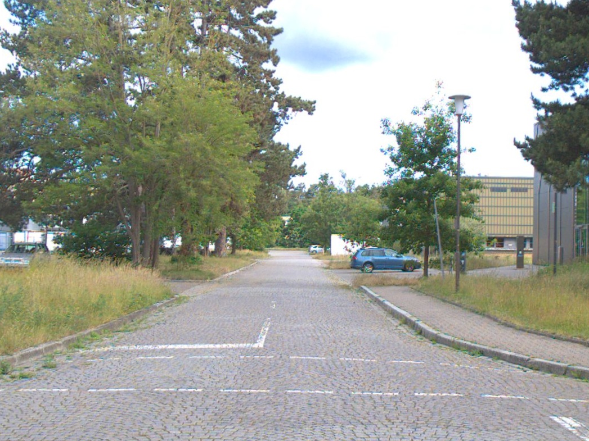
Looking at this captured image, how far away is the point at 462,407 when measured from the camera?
8.90 metres

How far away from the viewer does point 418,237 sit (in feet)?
120

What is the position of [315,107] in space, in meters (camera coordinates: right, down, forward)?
(1.29, -6.45, 54.51)

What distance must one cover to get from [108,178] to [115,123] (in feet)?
7.79

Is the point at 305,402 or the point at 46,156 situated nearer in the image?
the point at 305,402

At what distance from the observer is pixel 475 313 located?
65.7 feet

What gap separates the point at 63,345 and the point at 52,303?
4537 mm

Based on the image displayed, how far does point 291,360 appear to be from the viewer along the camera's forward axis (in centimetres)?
1214

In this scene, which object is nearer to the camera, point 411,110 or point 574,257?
point 411,110

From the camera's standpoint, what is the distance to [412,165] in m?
37.6

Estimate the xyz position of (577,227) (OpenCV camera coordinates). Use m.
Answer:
(17.54, 0.44, 55.80)

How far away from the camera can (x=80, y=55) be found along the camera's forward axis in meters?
41.3

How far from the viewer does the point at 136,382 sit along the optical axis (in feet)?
34.0

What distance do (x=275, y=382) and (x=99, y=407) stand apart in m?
2.40

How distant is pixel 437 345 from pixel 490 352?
140 centimetres

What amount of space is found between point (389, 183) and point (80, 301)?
21.5m

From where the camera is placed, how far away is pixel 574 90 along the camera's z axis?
29674mm

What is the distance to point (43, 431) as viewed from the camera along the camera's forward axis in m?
7.52

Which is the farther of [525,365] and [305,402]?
[525,365]

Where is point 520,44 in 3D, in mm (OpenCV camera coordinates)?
(6941, -5163, 27869)

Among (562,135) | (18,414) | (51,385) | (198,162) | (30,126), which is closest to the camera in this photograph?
(18,414)

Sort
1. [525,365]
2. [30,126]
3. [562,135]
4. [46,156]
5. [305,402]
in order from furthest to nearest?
1. [46,156]
2. [30,126]
3. [562,135]
4. [525,365]
5. [305,402]

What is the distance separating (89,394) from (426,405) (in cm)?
350
